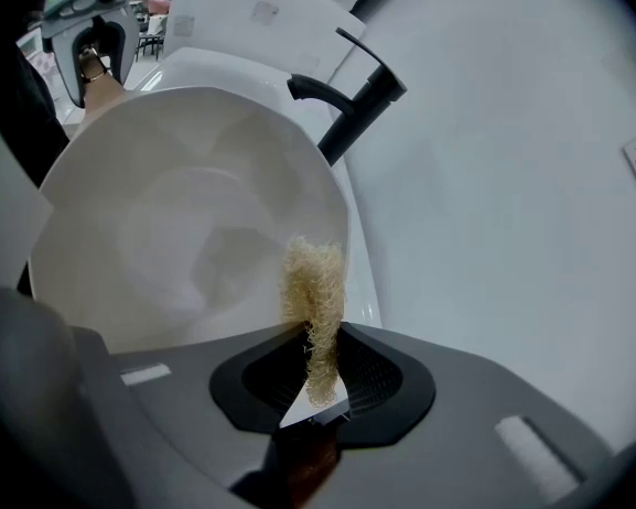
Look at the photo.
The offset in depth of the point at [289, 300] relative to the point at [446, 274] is -6.1 cm.
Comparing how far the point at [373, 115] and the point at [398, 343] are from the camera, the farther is the point at [373, 115].
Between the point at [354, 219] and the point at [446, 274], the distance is 17.3 cm.
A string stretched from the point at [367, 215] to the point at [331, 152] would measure 12.7 cm.
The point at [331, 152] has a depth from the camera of 22.1 cm.
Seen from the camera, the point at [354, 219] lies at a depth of 28.8 cm.
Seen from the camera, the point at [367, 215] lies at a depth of 28.9 cm.
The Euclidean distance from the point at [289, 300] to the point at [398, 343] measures 7.4 cm.
